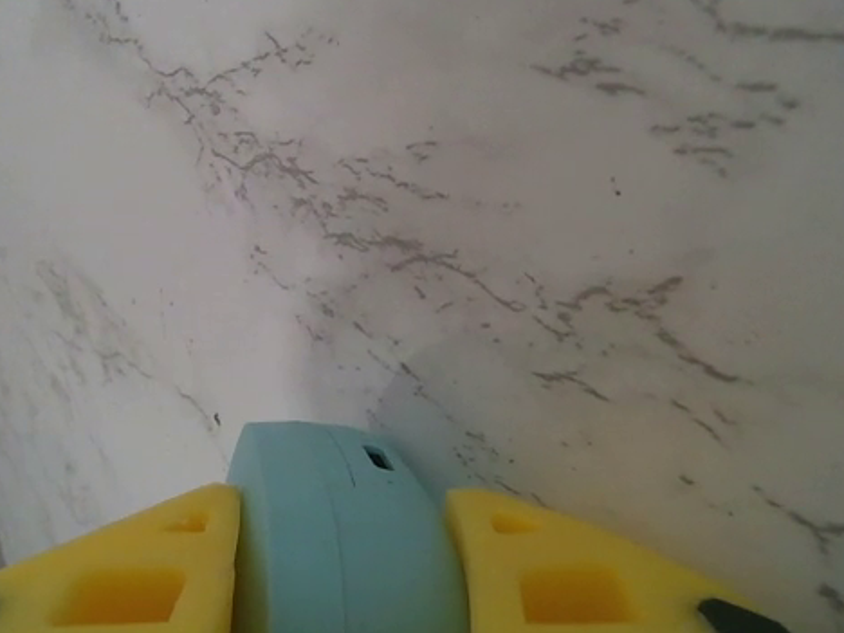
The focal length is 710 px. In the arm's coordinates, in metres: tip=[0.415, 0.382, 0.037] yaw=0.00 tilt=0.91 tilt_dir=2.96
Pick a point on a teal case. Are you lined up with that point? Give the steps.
Teal case: at (348, 556)
Spot straight below the gripper: (449, 464)
Error right in the picture ≈ 0.012 m, ignoring height (the point only appears left of the landing spot because of the viewpoint)
Error up in the picture ≈ 0.008 m, ignoring height (the point only appears below the landing spot because of the viewpoint)
Picture right, in the arm's axes = (cos(yaw), sin(yaw)) = (cos(0.00), sin(0.00)) = (1.000, 0.000)
Picture up, in the arm's axes = (-sin(yaw), cos(yaw)) = (0.000, 1.000)
Move = error right · picture right + error up · picture up = 0.012 · (1.000, 0.000) + 0.008 · (0.000, 1.000) = (0.012, 0.008) m
New position = tip + move = (0.415, 0.382) + (0.012, 0.008) = (0.427, 0.390) m
Length of the move = √(0.012² + 0.008²) = 0.014 m
Lined up (within 0.02 m)? 0.014 < 0.02, so yes
